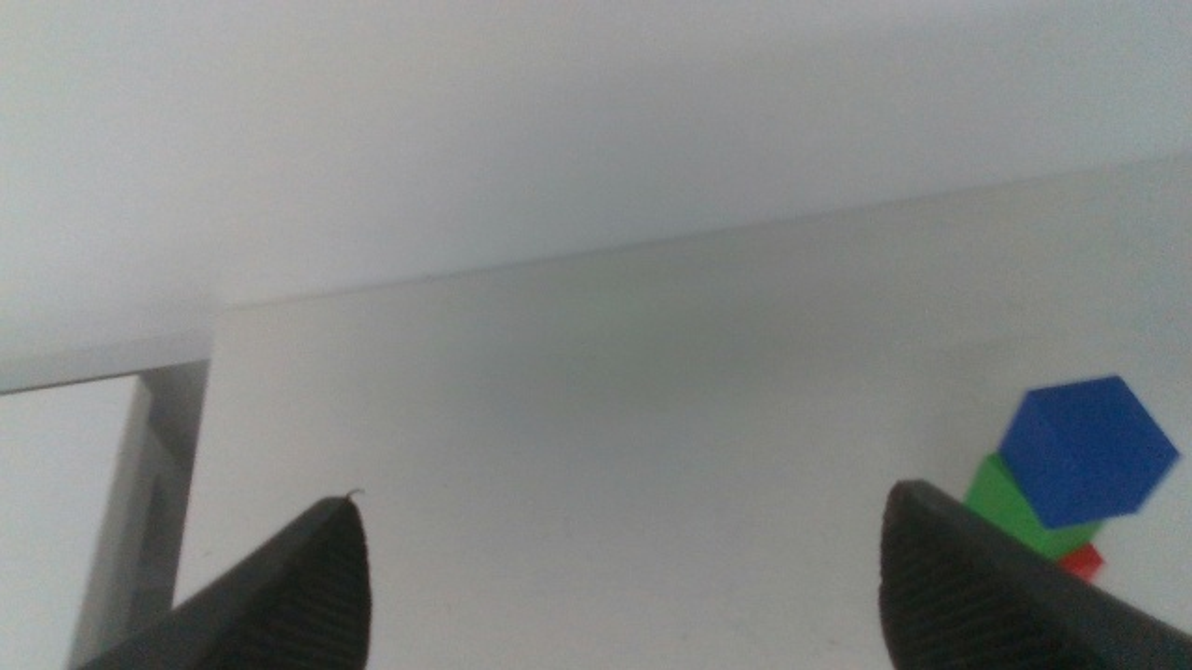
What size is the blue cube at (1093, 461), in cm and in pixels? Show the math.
Physical size ≈ 7.0 cm
Edges: (1049, 388), (1124, 512)
Size in the image = √((1124 − 1049)² + (512 − 388)²) = 145 px
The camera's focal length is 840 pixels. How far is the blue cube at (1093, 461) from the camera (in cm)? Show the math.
Depth = focal length × physical size ÷ size in the image = 840 × 7.0 ÷ 145 = 40.6 cm
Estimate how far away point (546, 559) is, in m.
0.533
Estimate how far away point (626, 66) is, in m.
0.601
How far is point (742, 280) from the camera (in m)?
0.693
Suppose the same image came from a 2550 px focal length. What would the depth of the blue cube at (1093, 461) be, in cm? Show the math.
Depth = focal length × physical size ÷ size in the image = 2550 × 7.0 ÷ 145 = 123.1 cm
